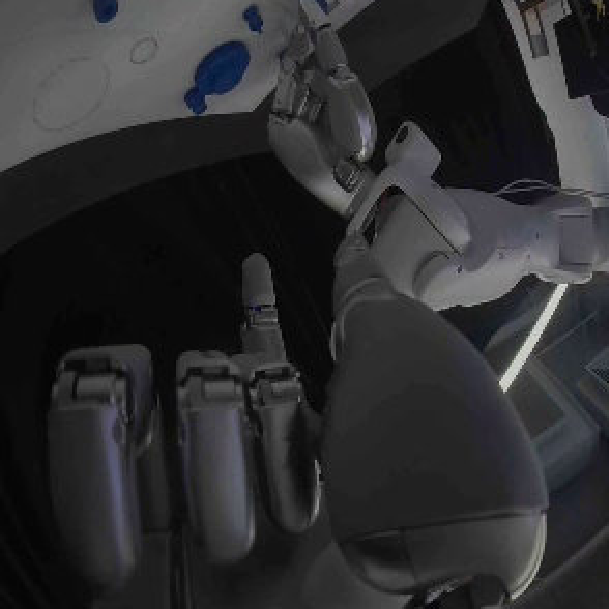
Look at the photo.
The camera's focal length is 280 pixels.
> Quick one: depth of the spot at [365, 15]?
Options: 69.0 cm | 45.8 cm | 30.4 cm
30.4 cm
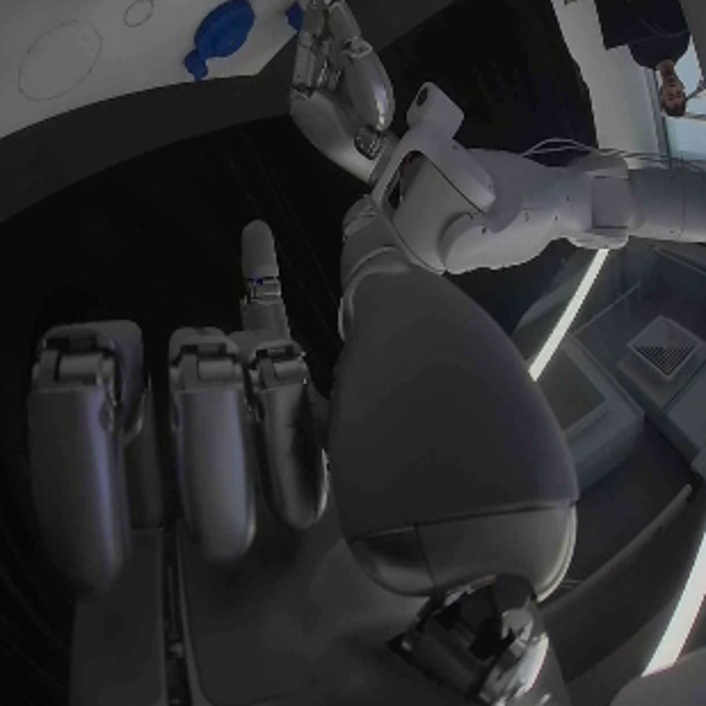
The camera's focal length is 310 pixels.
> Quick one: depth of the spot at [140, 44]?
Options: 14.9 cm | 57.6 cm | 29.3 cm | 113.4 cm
14.9 cm
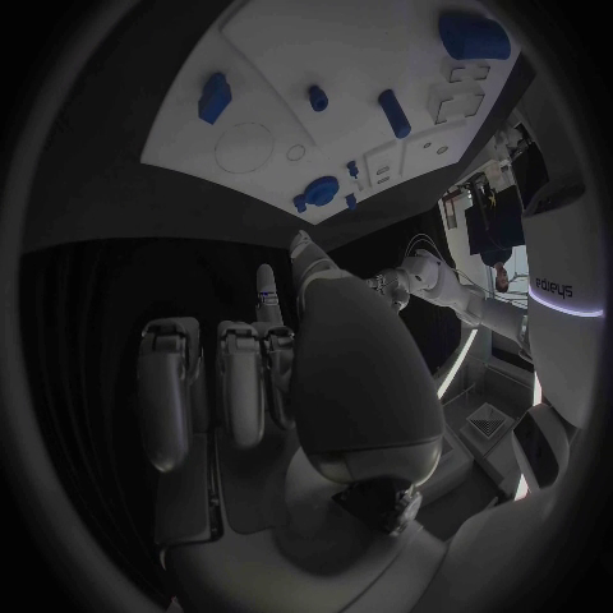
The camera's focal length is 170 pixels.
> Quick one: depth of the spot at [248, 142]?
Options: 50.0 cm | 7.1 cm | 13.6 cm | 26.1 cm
13.6 cm
